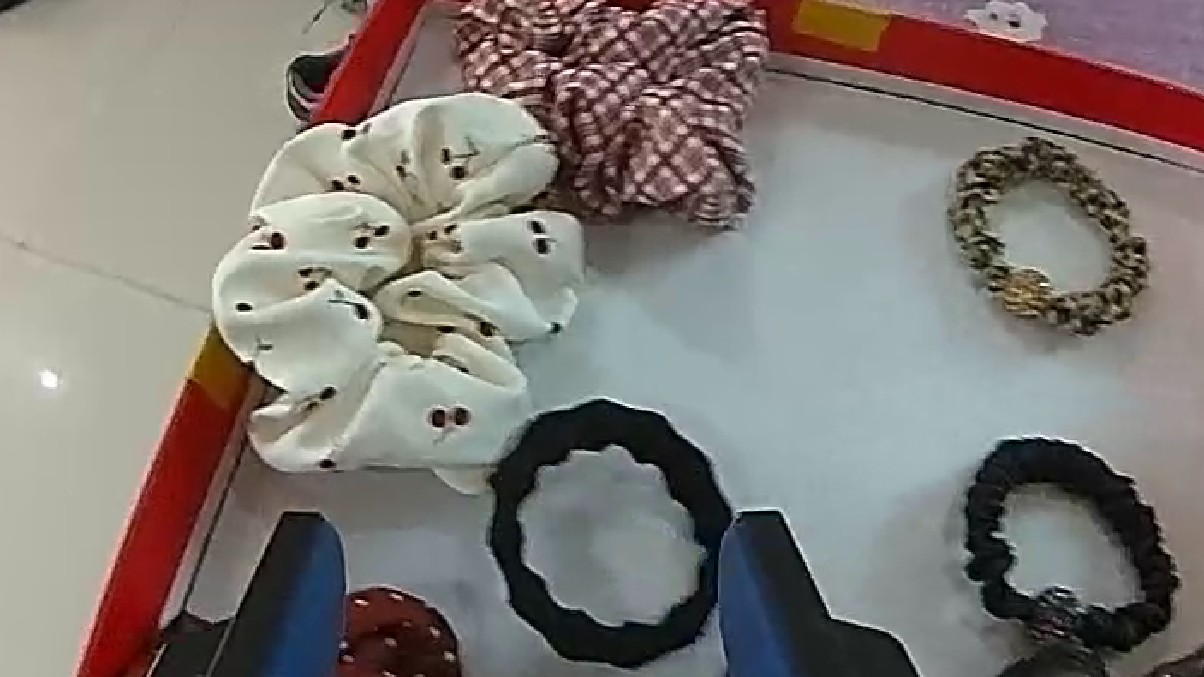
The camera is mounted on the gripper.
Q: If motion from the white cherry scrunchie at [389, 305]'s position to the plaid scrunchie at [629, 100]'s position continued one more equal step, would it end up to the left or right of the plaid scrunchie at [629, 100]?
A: right
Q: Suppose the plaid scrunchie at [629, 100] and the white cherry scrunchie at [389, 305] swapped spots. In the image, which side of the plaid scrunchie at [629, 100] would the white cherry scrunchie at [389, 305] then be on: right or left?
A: right
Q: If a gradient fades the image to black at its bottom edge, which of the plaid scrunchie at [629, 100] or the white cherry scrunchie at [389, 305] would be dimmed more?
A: the white cherry scrunchie
